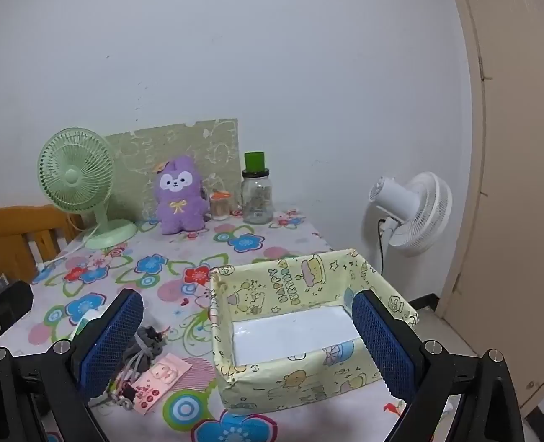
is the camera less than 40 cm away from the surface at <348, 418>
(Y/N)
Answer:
Y.
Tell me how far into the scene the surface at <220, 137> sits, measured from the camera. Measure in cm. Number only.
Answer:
72.9
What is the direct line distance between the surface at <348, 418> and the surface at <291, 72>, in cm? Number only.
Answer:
82.2
